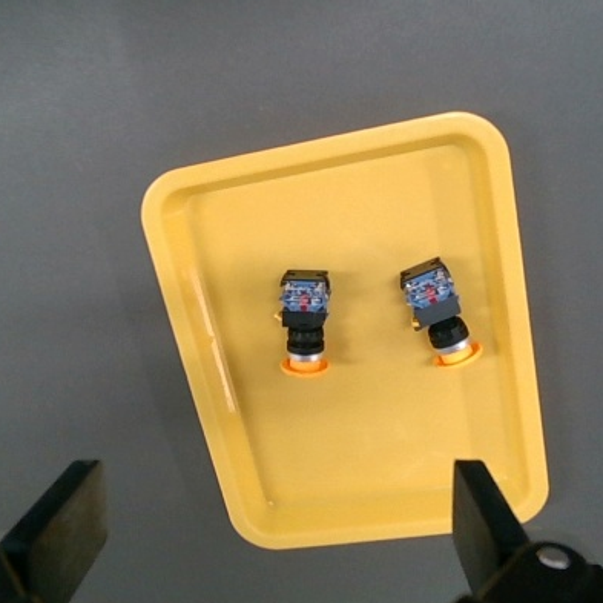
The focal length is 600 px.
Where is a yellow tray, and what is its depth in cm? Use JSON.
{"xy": [335, 458], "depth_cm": 51.3}
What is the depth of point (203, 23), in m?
0.425
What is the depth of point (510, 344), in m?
0.440
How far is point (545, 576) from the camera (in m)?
0.099
